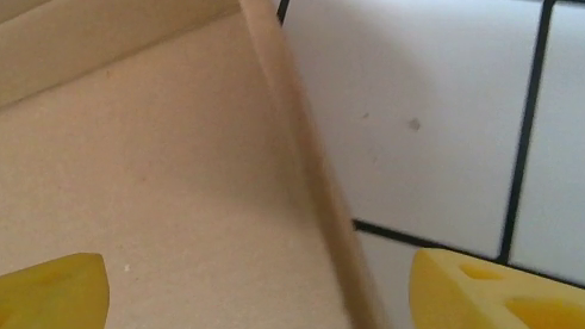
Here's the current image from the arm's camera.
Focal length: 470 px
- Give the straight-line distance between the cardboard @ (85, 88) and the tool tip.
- The cardboard @ (85, 88) lies roughly 15.4 cm from the fingertips.
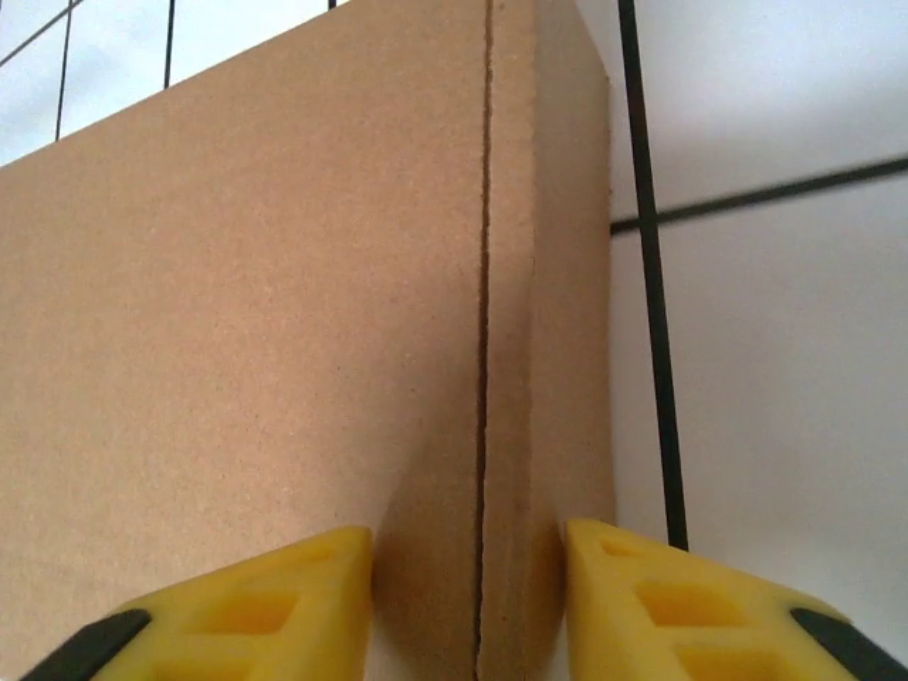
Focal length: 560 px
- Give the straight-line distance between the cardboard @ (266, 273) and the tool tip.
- The cardboard @ (266, 273) lies roughly 7.3 cm from the fingertips.
